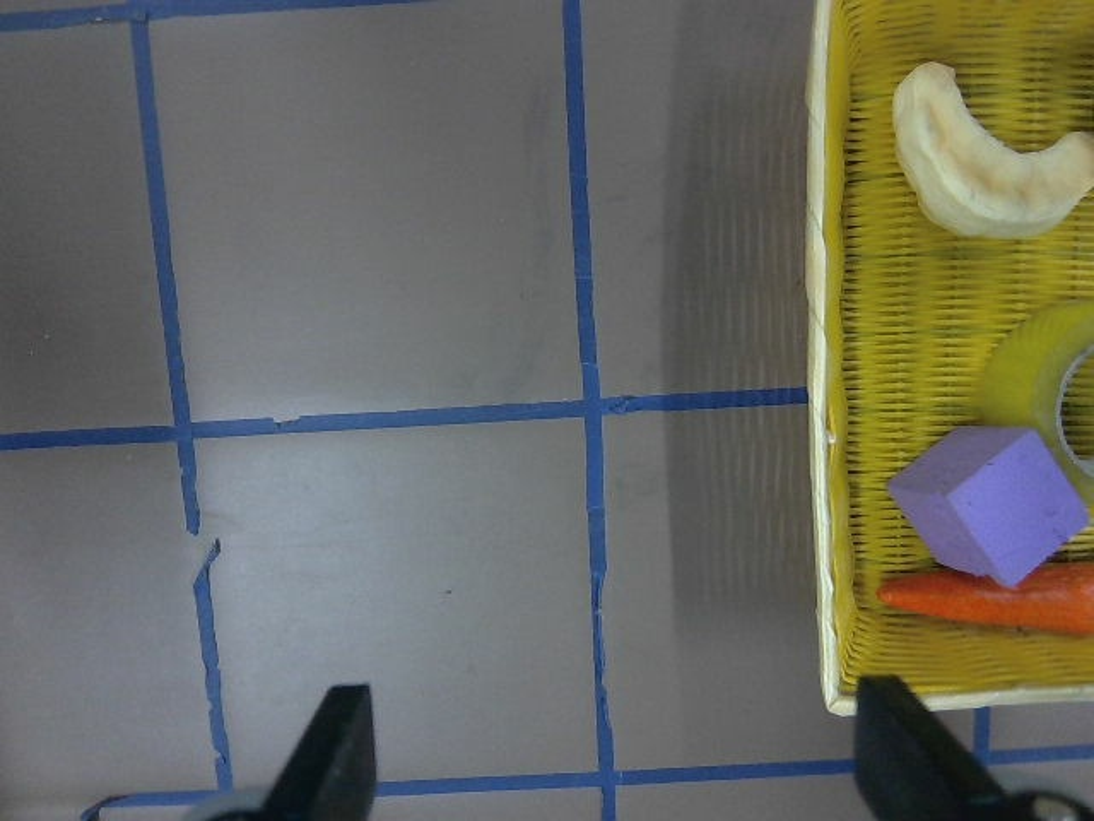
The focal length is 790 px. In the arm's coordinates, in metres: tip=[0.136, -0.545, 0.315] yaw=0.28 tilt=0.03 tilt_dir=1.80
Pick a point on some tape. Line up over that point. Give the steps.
Tape: pixel (1031, 368)
Going straight down, the gripper lands at: (575, 470)
Gap right in the image: about 0.245 m
Gap up in the image: about 0.055 m
Image right, in the arm's axes = (cos(yaw), sin(yaw)) = (cos(0.28), sin(0.28)) = (0.961, 0.276)
Image up, in the arm's axes = (-sin(yaw), cos(yaw)) = (-0.276, 0.961)
Move = gap right * image right + gap up * image up = 0.245 * (0.961, 0.276) + 0.055 * (-0.276, 0.961) = (0.220, 0.120) m
Goal = tip + move = (0.136, -0.545) + (0.220, 0.120) = (0.356, -0.425) m
Distance to move = sqrt(0.220^2 + 0.120^2) = 0.251 m
Lined up before the move (within 0.02 m)? 0.251 >= 0.02, so no
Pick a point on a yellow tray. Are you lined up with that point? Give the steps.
Yellow tray: pixel (913, 303)
Going straight down, the gripper lands at: (575, 470)
Gap right in the image: about 0.196 m
Gap up in the image: about 0.093 m
Image right, in the arm's axes = (cos(yaw), sin(yaw)) = (cos(0.28), sin(0.28)) = (0.961, 0.276)
Image up, in the arm's axes = (-sin(yaw), cos(yaw)) = (-0.276, 0.961)
Move = gap right * image right + gap up * image up = 0.196 * (0.961, 0.276) + 0.093 * (-0.276, 0.961) = (0.163, 0.143) m
Goal = tip + move = (0.136, -0.545) + (0.163, 0.143) = (0.299, -0.402) m
Distance to move = sqrt(0.163^2 + 0.143^2) = 0.217 m
Lined up (within 0.02 m)? 0.217 >= 0.02, so no
